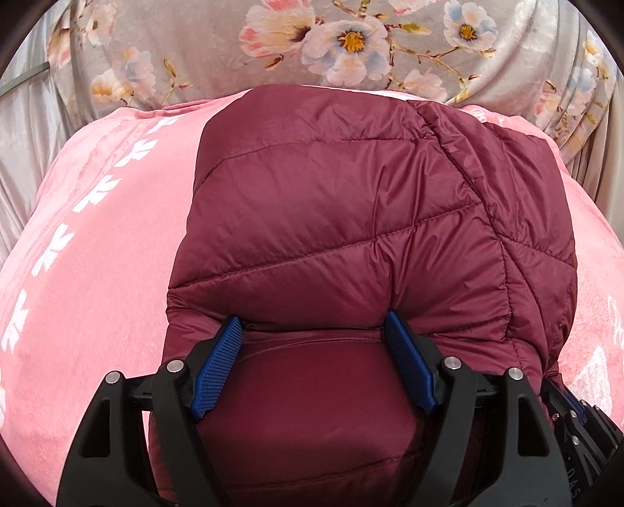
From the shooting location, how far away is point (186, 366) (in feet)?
0.220

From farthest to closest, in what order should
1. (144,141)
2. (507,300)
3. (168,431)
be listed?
(144,141)
(507,300)
(168,431)

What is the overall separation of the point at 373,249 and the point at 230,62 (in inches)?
24.32

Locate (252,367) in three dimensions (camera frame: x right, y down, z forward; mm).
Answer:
(-28, 54, 101)

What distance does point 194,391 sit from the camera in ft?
0.198

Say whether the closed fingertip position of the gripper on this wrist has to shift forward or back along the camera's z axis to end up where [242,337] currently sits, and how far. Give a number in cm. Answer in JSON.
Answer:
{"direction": "back", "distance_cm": 2.1}

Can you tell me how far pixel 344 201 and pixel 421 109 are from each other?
0.093 m

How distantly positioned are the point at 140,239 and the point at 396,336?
0.269 metres

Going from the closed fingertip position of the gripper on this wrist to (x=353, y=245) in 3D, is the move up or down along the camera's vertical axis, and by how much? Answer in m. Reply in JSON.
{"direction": "up", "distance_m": 0.039}

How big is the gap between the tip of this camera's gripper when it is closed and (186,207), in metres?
0.216

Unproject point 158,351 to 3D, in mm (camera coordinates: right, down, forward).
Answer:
(-110, 70, 136)

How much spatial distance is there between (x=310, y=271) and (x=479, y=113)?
0.670 metres

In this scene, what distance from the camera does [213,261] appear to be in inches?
4.14

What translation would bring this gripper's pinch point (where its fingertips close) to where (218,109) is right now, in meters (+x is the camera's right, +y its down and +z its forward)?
(-0.217, -0.371, 0.326)

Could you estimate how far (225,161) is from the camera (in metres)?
0.112

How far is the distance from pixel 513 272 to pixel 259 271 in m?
0.132

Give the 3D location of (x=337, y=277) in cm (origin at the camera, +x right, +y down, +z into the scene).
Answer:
(1.1, 1.0, 10.5)

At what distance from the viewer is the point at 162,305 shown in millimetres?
164

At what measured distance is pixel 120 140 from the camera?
425 millimetres

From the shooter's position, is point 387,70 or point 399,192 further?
point 387,70

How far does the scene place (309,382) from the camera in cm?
9.3

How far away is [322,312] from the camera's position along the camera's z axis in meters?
0.109

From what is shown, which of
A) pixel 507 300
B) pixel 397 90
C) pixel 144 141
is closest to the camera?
pixel 507 300

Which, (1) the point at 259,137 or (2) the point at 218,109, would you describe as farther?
(2) the point at 218,109

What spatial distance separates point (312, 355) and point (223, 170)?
101mm

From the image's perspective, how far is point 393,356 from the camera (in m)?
0.096
